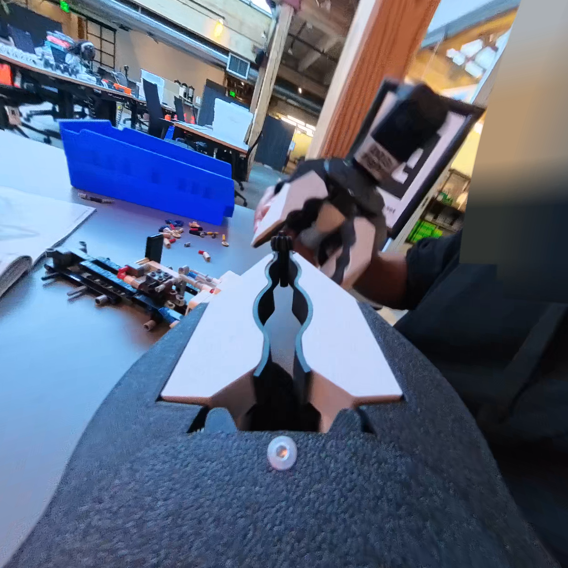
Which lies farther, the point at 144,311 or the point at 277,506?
the point at 144,311

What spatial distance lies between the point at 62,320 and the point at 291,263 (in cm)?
21.9

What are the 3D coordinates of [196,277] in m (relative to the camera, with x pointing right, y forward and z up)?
(-0.081, 0.227, 0.007)

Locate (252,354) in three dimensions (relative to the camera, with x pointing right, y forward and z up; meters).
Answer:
(-0.010, 0.076, -0.021)

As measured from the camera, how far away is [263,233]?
0.17 m

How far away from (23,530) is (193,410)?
141 mm

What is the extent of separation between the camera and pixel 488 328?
25.0cm

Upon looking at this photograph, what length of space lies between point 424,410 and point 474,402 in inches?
9.45

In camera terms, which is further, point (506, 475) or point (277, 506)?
point (506, 475)

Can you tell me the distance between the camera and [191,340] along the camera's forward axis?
0.08m

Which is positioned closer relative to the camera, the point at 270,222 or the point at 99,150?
the point at 270,222

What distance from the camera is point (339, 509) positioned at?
1.70 inches

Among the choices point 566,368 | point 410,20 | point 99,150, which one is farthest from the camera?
point 410,20

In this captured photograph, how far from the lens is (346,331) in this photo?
0.08 metres

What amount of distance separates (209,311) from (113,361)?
162mm

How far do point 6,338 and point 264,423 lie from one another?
203 millimetres

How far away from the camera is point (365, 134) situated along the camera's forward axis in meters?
0.65

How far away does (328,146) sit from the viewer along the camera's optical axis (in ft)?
2.65

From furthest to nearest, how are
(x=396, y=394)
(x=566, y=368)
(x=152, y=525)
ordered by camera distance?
(x=566, y=368), (x=396, y=394), (x=152, y=525)

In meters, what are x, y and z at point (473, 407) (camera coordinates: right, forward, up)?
(0.179, 0.235, -0.116)

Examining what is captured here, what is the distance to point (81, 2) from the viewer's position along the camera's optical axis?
479.8cm

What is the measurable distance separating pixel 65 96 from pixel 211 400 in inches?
176.75

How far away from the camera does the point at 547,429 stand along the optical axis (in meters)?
0.18
